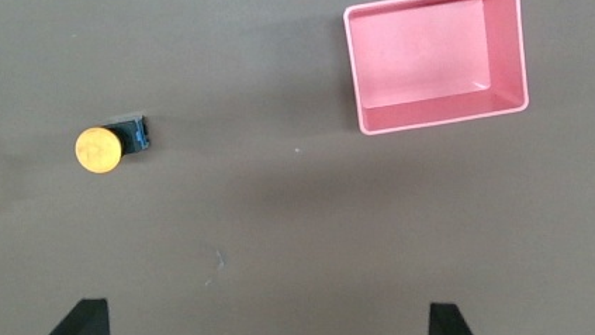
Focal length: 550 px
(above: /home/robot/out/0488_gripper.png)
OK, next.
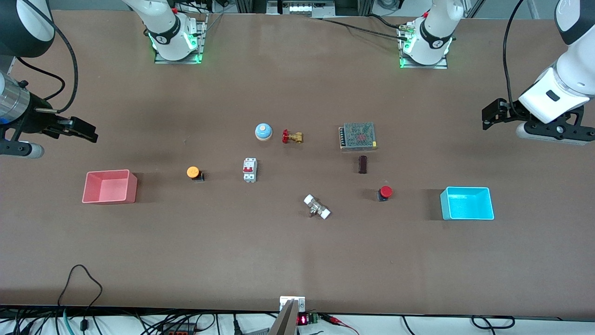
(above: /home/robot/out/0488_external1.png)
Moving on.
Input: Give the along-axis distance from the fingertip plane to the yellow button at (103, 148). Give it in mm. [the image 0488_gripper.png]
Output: 292 mm
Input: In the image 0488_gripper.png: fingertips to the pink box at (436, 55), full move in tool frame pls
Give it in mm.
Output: right by 134 mm / up by 78 mm / forward by 362 mm
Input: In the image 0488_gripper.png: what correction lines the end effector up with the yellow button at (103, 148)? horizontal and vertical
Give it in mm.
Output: left by 158 mm / up by 2 mm
